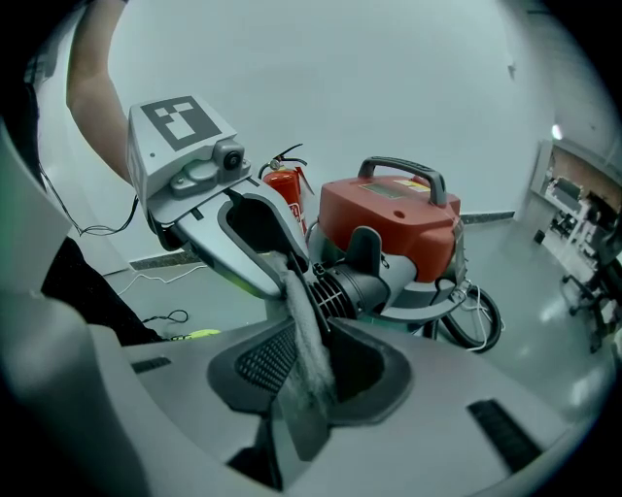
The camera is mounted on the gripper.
### Is the surface at x=403, y=214 more remote from the camera than the surface at x=382, y=167? Yes or no?
No.

### what is distance of the black ribbed hose cuff near x=342, y=288 to the camera
Use centimetres. No need to be exact.
12 centimetres.

### How far does the camera sit from the surface at x=234, y=204 (centimetres)? No need to be exact.
13 centimetres.

### What's the z-distance of the surface at x=210, y=264 from the camera (centimetres)? No need to be exact.
10 centimetres.

### If you measured from the camera, would the surface at x=189, y=159 or the surface at x=245, y=171 be closer?
The surface at x=189, y=159.

### Guess how far the surface at x=256, y=191 is from the lens. Use centimetres. No need to be exact.
14 centimetres.

